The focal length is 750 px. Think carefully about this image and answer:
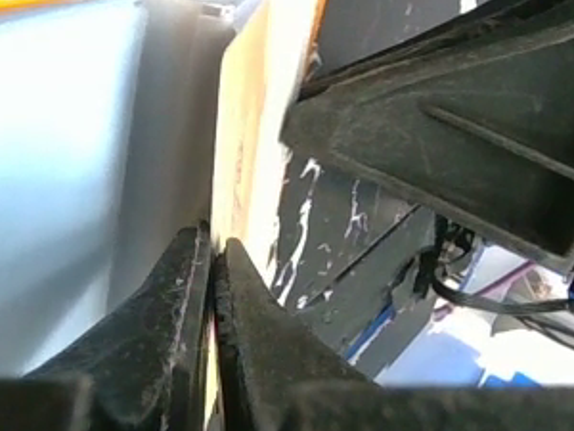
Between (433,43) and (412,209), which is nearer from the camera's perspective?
(433,43)

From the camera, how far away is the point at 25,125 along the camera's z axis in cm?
10.5

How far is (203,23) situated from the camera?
0.436 feet

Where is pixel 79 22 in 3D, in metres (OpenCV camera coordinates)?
(-0.032, -0.029, 0.110)

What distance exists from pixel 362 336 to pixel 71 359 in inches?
13.12

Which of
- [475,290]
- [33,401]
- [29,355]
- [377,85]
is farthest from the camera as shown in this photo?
[475,290]

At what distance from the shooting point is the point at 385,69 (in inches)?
7.61

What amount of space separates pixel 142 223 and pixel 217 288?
28 millimetres

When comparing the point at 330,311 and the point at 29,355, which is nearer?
the point at 29,355

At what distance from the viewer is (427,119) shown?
192 mm

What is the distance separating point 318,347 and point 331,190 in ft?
0.625

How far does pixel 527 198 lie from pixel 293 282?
4.26 inches

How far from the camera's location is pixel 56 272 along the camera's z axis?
0.122 m

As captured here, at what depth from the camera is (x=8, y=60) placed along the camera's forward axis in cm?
9.8

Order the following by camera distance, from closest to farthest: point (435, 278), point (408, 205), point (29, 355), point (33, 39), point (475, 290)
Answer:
1. point (33, 39)
2. point (29, 355)
3. point (408, 205)
4. point (435, 278)
5. point (475, 290)

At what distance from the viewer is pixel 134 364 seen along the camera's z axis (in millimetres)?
82

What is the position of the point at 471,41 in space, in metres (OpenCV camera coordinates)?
(0.047, -0.044, 0.192)

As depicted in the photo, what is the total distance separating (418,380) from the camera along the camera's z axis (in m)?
0.593

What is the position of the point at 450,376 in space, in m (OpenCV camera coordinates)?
(0.152, 0.150, 0.736)

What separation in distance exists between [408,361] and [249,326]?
0.450 m

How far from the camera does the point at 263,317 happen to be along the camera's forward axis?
0.325 ft

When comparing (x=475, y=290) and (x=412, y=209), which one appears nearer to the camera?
(x=412, y=209)

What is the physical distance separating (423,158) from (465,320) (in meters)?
0.488
